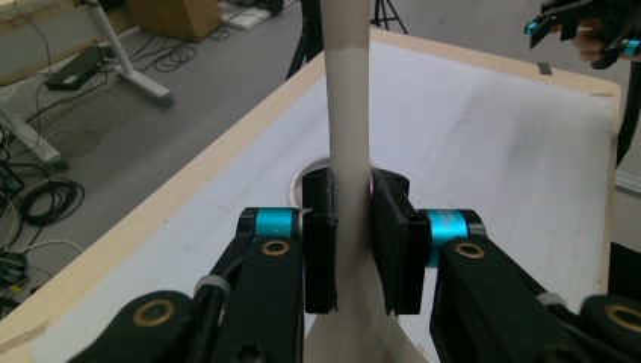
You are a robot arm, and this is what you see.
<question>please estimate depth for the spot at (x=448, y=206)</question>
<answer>Around 45.0 centimeters</answer>
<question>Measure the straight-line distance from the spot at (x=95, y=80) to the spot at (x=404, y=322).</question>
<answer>Around 222.3 centimeters</answer>
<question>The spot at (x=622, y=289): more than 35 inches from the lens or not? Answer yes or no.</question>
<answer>No</answer>
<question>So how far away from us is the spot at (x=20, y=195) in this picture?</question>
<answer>Around 136.1 centimeters</answer>
